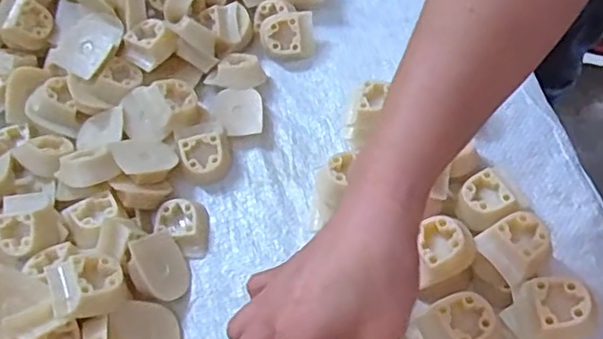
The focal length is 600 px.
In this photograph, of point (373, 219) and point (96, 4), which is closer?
point (373, 219)

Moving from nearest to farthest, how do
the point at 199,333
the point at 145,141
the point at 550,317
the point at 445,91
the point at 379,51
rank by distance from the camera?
the point at 445,91, the point at 550,317, the point at 199,333, the point at 145,141, the point at 379,51

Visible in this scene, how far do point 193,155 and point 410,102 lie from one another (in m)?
0.218

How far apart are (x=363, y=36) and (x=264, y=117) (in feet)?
0.408

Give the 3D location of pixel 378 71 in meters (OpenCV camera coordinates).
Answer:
(0.066, -0.084, 0.508)

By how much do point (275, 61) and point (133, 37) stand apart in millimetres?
119

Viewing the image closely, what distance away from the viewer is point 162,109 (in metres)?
0.453

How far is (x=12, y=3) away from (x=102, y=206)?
0.693ft

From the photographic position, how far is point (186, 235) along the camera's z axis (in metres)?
0.428

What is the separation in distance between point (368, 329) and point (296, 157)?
20.8cm

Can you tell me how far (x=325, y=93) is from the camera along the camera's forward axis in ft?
1.637

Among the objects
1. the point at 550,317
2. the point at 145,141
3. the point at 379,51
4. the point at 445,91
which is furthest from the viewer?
the point at 379,51

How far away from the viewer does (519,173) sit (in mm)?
441

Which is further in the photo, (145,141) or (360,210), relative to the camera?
(145,141)

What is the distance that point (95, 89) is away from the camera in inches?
18.42

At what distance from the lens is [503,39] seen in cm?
28.0

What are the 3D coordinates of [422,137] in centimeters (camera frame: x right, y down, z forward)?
(5.7, -1.5, 27.8)

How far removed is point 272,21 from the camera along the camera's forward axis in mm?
507

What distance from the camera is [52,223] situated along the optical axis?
1.319ft

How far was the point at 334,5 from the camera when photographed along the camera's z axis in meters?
0.544

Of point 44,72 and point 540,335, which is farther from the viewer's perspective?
point 44,72

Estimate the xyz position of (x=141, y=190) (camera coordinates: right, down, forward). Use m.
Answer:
(-0.115, 0.015, 0.432)

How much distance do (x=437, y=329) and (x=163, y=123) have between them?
24.6 centimetres
